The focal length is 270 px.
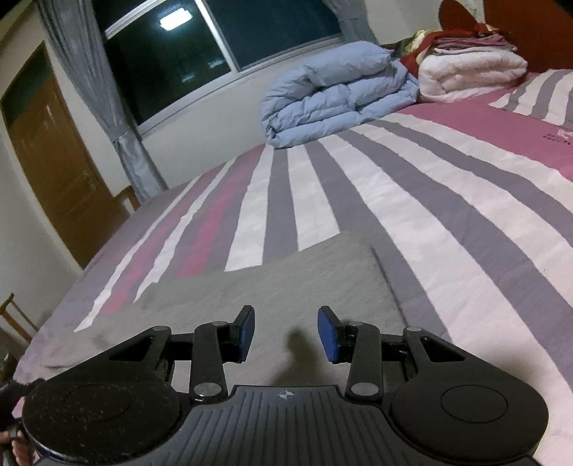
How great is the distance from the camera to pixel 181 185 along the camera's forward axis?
1212 millimetres

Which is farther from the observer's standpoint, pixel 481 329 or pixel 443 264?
pixel 443 264

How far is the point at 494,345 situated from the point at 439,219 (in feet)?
0.509

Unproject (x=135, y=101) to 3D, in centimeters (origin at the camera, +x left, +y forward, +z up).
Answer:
(106.6, 143.6, 103.1)

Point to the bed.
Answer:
(447,186)

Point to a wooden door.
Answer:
(53, 172)

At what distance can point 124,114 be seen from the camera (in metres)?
1.373

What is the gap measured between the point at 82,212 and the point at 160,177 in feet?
2.634

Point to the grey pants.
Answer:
[279, 283]

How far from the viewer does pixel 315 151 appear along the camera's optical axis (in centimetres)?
63.9

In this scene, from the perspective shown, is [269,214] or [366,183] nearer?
[366,183]

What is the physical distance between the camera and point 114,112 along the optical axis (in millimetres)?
1301

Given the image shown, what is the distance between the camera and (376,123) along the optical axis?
655 millimetres

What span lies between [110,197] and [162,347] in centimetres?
207.7

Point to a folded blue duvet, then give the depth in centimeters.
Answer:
(336,90), 71.4 centimeters

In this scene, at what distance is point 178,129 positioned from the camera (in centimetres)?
153.1

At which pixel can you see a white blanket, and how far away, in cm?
(472, 72), 56.5 cm

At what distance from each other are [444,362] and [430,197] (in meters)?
0.268

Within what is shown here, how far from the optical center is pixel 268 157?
0.798 meters

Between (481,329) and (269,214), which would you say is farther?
(269,214)

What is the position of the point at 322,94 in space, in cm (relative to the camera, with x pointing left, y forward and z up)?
(-10.7, 72.9, 48.3)

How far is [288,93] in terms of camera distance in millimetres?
725
